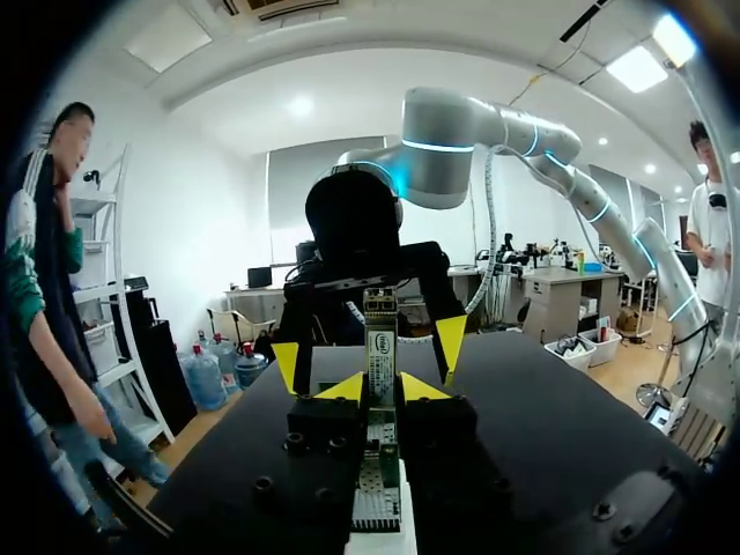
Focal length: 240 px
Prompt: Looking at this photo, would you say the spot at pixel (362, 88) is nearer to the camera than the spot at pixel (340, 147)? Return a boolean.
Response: true

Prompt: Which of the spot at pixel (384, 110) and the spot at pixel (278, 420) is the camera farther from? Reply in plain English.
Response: Measured from the camera, the farther of the spot at pixel (384, 110) and the spot at pixel (278, 420) is the spot at pixel (384, 110).

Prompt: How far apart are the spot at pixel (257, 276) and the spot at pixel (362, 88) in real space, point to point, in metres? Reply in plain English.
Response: The Euclidean distance from the spot at pixel (257, 276) to the spot at pixel (362, 88) measures 2.29 m.

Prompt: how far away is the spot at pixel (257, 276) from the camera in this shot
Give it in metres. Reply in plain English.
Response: The camera's distance to the spot at pixel (257, 276) comes out to 2.52 m.

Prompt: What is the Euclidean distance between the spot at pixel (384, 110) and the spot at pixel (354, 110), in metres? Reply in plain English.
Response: Measured in 3D, the distance from the spot at pixel (384, 110) to the spot at pixel (354, 110) is 0.33 m.

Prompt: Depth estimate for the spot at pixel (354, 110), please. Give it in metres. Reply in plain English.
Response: Looking through the camera, the spot at pixel (354, 110) is about 2.14 m away.

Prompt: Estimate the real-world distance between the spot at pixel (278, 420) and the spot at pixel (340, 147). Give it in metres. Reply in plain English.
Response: The distance of the spot at pixel (278, 420) from the spot at pixel (340, 147) is about 3.27 m.

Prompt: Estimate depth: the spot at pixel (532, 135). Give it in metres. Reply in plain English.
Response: Measured from the camera, the spot at pixel (532, 135) is 0.31 m away.

